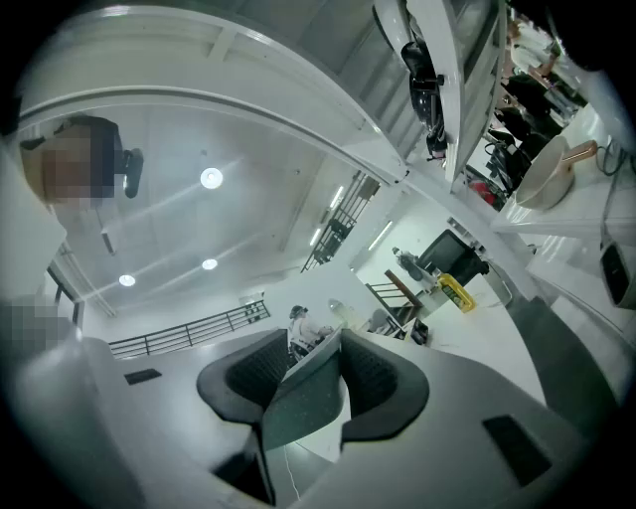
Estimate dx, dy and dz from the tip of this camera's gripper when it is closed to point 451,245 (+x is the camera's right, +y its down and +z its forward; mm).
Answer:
(1303, -142, 1053)

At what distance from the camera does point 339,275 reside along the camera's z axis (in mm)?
3108

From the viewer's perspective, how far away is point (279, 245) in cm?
733.7

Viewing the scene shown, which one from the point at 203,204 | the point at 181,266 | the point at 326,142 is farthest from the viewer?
the point at 181,266

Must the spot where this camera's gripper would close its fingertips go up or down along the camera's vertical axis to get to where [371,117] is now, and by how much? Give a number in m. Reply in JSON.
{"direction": "up", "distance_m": 0.731}

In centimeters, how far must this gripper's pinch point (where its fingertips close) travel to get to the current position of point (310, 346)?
193.2

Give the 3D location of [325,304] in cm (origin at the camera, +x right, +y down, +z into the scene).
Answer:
(20.2, 115.8, 335.2)

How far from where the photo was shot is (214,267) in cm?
547.1

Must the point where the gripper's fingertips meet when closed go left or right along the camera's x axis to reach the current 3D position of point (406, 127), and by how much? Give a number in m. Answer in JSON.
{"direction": "right", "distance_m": 0.640}

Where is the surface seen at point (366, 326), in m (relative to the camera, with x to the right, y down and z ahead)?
(0.901, 1.315, 2.513)

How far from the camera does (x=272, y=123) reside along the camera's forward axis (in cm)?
123.9

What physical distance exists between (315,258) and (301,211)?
2.370m

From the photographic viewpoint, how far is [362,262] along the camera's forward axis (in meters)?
5.317

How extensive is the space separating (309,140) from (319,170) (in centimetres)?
449.8

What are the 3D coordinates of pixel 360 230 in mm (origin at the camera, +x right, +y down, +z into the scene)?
(1340, -743, 4495)

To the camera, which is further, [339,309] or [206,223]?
[206,223]

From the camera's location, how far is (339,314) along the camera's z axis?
3.099 meters

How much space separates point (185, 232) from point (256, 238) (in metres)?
2.771

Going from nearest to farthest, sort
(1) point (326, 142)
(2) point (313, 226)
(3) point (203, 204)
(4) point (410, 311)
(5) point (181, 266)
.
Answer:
(1) point (326, 142) < (4) point (410, 311) < (3) point (203, 204) < (5) point (181, 266) < (2) point (313, 226)

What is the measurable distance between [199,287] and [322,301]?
220.90 inches

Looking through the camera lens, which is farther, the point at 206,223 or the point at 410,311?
the point at 206,223

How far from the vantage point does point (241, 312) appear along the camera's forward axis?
5.230m

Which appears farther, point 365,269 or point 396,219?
point 365,269

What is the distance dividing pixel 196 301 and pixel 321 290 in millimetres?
5235

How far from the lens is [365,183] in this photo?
4119 millimetres

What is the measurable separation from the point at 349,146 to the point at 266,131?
11.773 feet

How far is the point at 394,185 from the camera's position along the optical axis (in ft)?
11.361
